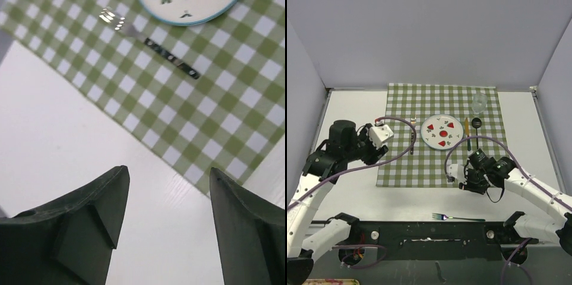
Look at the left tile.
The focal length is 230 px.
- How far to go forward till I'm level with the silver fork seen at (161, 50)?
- Estimated 11.4 inches.
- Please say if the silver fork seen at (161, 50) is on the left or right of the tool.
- Hmm, left.
